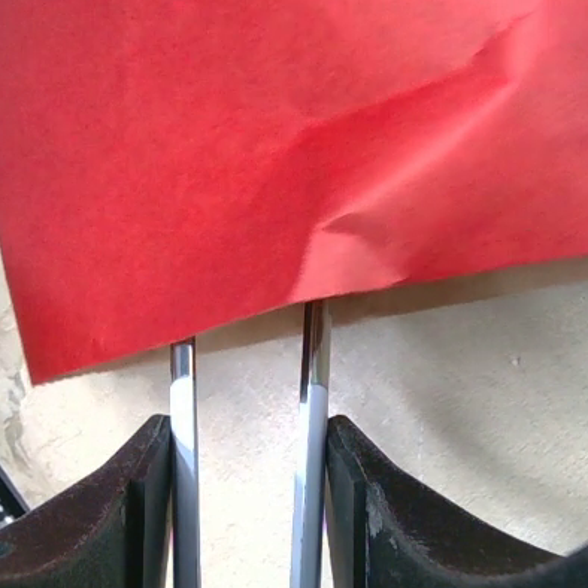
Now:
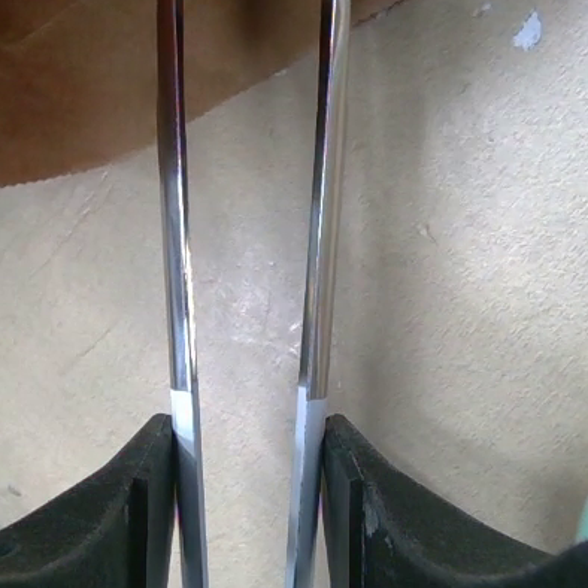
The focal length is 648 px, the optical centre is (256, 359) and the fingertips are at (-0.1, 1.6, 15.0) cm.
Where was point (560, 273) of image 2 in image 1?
out of view
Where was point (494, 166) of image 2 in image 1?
[583, 320]
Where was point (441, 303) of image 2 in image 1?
[522, 423]
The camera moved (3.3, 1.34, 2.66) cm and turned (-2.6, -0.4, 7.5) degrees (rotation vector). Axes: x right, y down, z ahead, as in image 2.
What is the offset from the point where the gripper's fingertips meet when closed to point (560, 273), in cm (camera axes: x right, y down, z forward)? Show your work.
In image 1: out of view, so can't triangulate
Depth by eye ≈ 14.1 cm
Right of the camera = (x - centre x) * depth / focal length = (560 - 256) * 14.1 / 648 = 6.6 cm
Down from the camera = (y - centre y) * depth / focal length = (273 - 359) * 14.1 / 648 = -1.9 cm
Offset = (right, down, depth) - fingertips = (6.6, -1.9, 14.1) - (-0.1, 1.6, 15.0) = (6.7, -3.5, -0.9) cm
Would the fingertips close on that exact spot? no
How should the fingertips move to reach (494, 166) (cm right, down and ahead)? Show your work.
In image 1: (583, 320)
Lens distortion: small
Without the rotation = (583, 320) rotated by (2.6, 0.4, -7.5) degrees = (581, 247)
Parallax in x = 581 - 494 = 87 px
Pixels from centre = 581 - 256 = 325 px
Depth = (focal length * move right - pixels from centre * move ahead) / parallax = (648 * 3.3 - 325 * 2.66) / 87 = (2138.4 - 864.5) / 87 = 1273.9 / 87 = 14.6 cm
Right of the camera = (x - centre x) * depth / focal length = (494 - 256) * 14.6 / 648 = 5.4 cm
Down from the camera = (y - centre y) * depth / focal length = (166 - 359) * 14.6 / 648 = -4.3 cm
Offset = (right, down, depth) - fingertips = (5.4, -4.3, 14.6) - (-0.1, 1.6, 15.0) = (5.5, -5.9, -0.4) cm
Would the fingertips close on that exact spot? no
